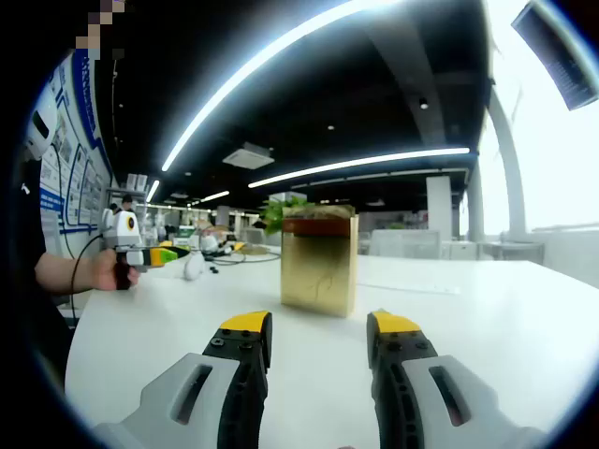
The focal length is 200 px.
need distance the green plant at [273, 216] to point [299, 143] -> Around 3.44 meters.
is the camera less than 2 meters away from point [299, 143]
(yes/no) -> No.
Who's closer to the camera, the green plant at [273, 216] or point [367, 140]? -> The green plant at [273, 216].
